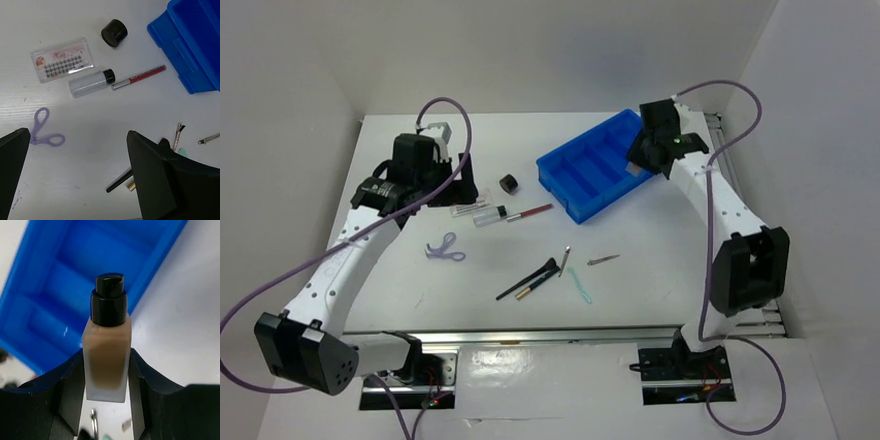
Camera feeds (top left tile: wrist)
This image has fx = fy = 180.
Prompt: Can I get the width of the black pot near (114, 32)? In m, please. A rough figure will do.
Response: The black pot near (114, 32): about 0.05 m.

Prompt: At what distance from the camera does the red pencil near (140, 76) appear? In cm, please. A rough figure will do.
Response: Somewhere near 39 cm.

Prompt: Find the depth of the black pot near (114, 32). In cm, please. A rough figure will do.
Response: Close to 35 cm.

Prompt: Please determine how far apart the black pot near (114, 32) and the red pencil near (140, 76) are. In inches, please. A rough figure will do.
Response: approx 4 in

